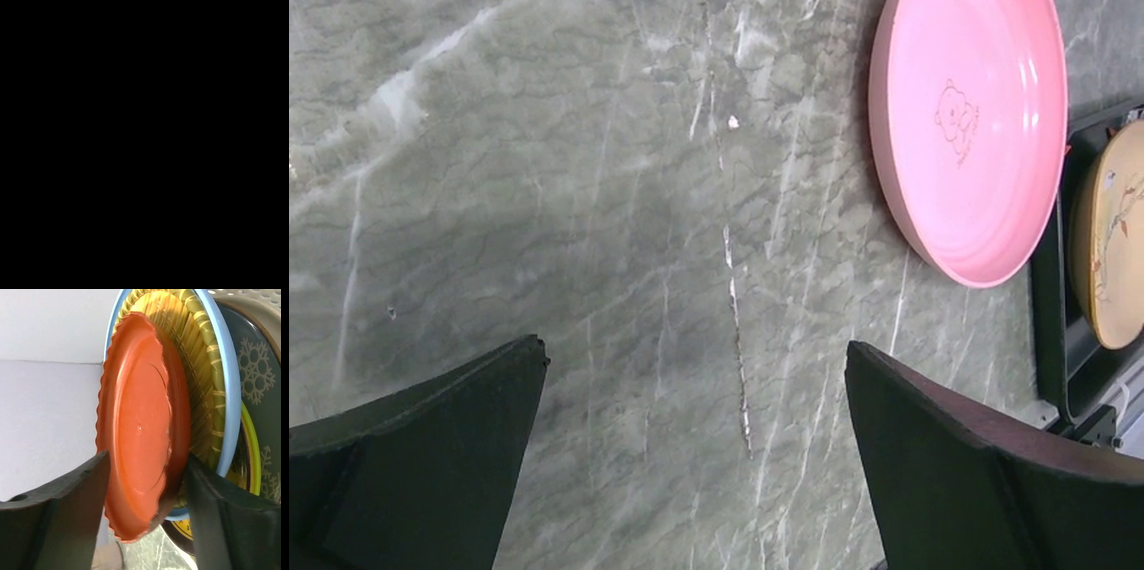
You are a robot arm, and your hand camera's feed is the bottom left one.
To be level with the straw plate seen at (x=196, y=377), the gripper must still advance 2.1 centimeters.
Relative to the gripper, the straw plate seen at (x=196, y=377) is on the right.
